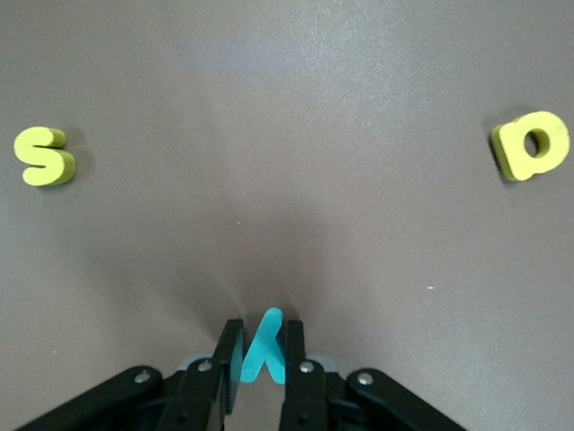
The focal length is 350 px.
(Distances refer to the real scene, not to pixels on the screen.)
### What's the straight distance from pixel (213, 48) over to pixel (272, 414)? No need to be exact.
17 cm

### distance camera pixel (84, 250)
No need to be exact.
16 cm

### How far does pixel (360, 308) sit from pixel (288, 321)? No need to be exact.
3 cm

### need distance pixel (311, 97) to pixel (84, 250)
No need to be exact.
12 cm

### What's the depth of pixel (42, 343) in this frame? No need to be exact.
16 cm

